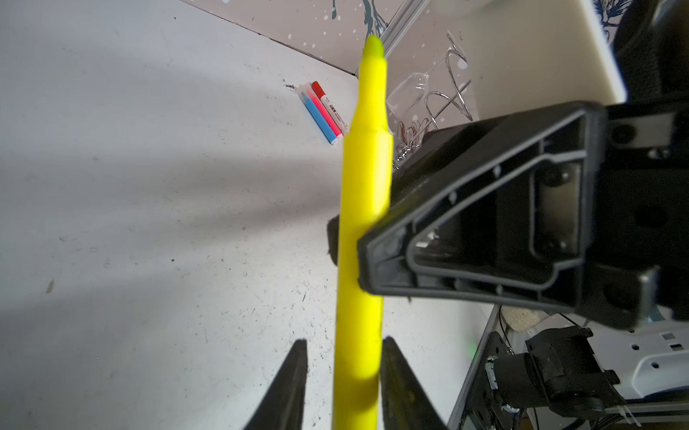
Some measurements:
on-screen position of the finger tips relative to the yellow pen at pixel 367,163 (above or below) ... Below
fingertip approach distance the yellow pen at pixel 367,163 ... 7 millimeters
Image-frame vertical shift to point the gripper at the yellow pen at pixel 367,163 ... Up
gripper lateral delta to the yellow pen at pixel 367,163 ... 8 millimeters to the right
